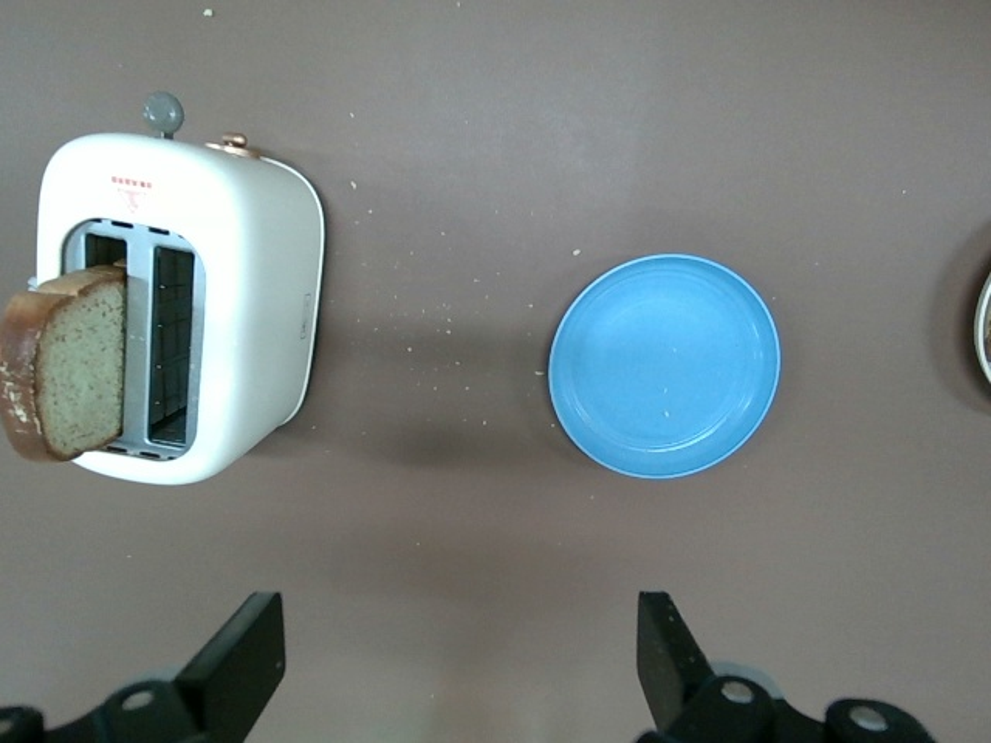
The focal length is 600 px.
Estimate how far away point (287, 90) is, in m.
0.483
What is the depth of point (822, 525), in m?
0.573
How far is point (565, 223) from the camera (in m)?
0.508
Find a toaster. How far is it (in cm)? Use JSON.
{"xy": [214, 225], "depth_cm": 35.6}
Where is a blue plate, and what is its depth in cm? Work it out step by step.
Pixel: (666, 352)
Edges: (550, 366), (779, 366)
Size in pixels = 779 − 550 = 229 px
True size ≈ 19.7 cm
Depth = focal length × true size / size in pixels = 600 × 19.7 / 229 = 51.6 cm
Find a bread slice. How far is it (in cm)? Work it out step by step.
Pixel: (59, 328)
Edges: (62, 276), (62, 460)
Size in pixels = 460 − 276 = 184 px
True size ≈ 10.4 cm
Depth = focal length × true size / size in pixels = 600 × 10.4 / 184 = 33.9 cm
